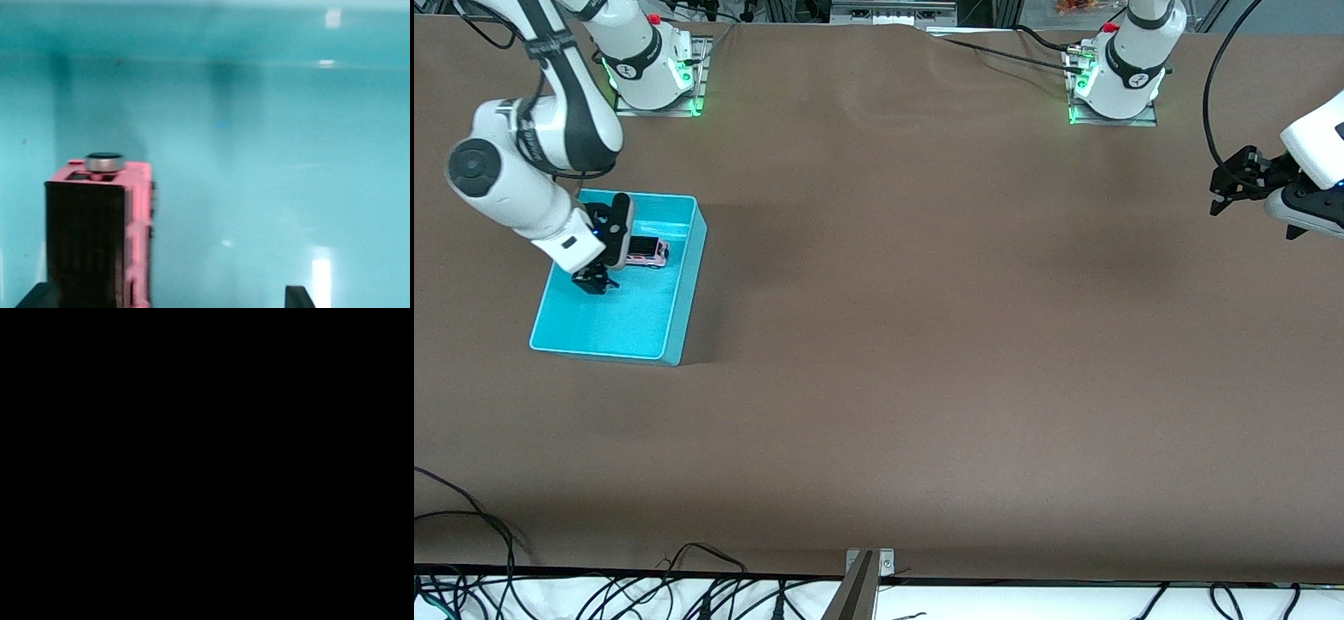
[request] i need the depth for the point at 232,66
(in inches) A rough figure will do. Return JSON.
[reply] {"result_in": 8}
[request] Give me the depth of the point at 110,221. (in inches) A rough figure will do. Return JSON.
[reply] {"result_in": 6}
[request] distance from the point at 110,221 to the point at 225,28 (inches)? A rough figure will do. Return JSON.
[reply] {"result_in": 4}
